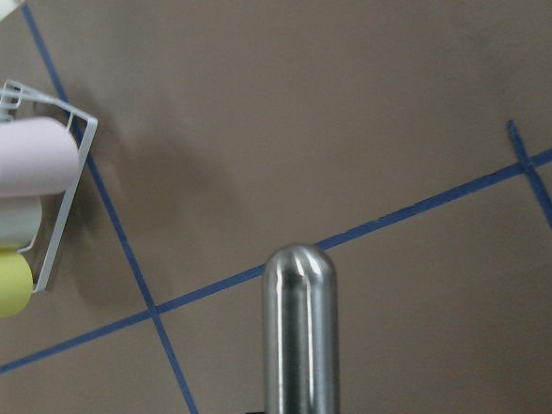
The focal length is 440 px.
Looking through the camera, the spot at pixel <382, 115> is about 40 centimetres away.
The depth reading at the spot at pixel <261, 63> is 43 centimetres.
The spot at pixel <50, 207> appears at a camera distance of 52 centimetres.
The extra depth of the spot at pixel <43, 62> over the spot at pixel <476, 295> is 12 centimetres.
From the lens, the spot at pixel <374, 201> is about 41 centimetres away.
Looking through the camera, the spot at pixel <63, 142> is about 40 centimetres away.
